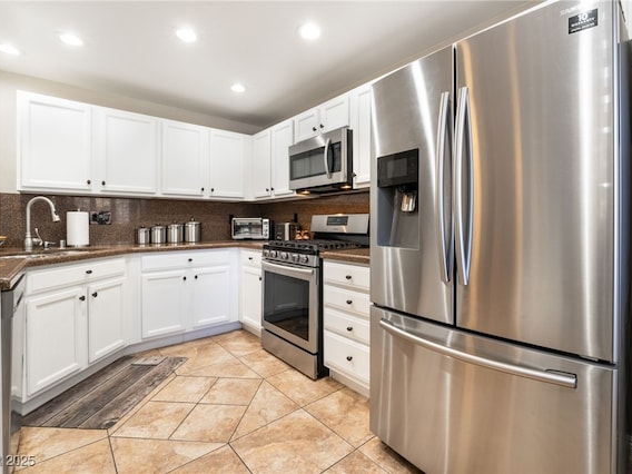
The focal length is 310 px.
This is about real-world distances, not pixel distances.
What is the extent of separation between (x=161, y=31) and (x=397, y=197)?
1.97 m

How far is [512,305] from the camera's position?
3.36 feet

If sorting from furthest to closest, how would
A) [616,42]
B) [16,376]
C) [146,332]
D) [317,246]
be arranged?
[146,332]
[317,246]
[16,376]
[616,42]

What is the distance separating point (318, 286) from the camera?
88.4 inches

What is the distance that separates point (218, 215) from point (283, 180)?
1.14 metres

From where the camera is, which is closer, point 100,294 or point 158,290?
point 100,294

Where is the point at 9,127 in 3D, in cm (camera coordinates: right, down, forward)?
(-262, -94, 276)

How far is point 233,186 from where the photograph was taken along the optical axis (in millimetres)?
3660

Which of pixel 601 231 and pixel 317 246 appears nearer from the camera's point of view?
pixel 601 231

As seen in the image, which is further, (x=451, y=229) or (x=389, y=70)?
(x=389, y=70)

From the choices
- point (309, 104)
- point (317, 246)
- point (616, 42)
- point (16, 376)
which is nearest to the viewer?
point (616, 42)

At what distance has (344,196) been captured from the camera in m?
2.98

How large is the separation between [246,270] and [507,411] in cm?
259

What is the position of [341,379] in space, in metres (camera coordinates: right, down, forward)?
(0.18, 1.03, 2.22)

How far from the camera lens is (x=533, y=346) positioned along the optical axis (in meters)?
1.00

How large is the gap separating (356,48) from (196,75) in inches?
56.4

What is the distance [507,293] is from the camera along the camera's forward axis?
1.03 meters

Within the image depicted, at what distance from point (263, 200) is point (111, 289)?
174 cm

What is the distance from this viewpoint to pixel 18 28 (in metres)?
2.14

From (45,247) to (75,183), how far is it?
0.61 m

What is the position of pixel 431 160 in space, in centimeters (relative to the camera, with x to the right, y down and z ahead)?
(48, -31, 125)

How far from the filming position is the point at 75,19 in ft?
6.69

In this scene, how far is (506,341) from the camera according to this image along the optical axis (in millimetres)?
1062
